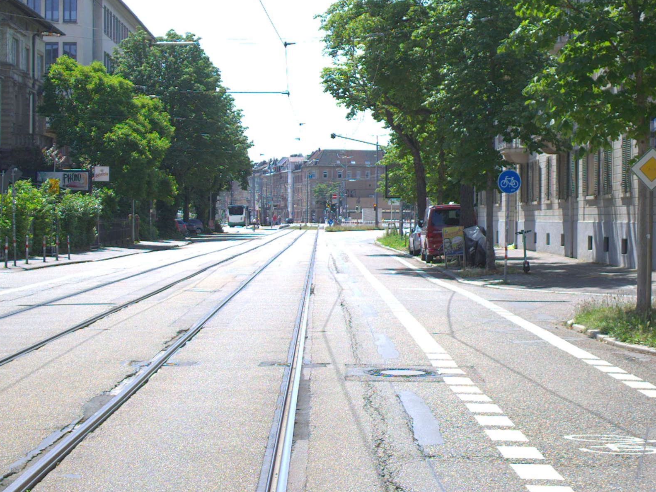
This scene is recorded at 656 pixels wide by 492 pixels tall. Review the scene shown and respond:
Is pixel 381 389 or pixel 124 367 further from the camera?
pixel 124 367

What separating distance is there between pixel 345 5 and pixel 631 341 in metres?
30.3

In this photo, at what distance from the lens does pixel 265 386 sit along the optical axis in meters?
13.0

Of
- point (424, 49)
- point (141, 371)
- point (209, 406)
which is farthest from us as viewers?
point (424, 49)

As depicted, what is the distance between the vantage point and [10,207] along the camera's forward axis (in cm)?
4856

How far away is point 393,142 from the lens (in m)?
70.2

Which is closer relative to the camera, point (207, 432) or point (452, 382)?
point (207, 432)

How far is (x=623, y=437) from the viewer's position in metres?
10.2

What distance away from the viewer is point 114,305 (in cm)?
2404

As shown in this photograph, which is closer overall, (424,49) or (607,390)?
(607,390)

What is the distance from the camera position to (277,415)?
36.5 ft

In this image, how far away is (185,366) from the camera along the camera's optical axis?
1477 cm

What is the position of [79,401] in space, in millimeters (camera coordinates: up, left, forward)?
(-1295, 2077, 11872)

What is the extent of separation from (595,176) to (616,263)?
19.2 feet

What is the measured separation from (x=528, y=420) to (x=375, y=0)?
111ft

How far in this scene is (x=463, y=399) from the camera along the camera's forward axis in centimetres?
1222

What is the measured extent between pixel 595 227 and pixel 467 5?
1225 cm

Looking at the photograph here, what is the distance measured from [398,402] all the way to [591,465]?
125 inches

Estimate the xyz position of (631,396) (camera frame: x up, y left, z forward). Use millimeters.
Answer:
(-1344, -2736, 12815)

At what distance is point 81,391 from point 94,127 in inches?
2646

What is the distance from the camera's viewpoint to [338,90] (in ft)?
204

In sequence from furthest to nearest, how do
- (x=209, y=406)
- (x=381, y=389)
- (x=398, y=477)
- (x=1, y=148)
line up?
(x=1, y=148), (x=381, y=389), (x=209, y=406), (x=398, y=477)

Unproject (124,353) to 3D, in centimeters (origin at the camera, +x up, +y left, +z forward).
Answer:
(-120, 229, 1594)
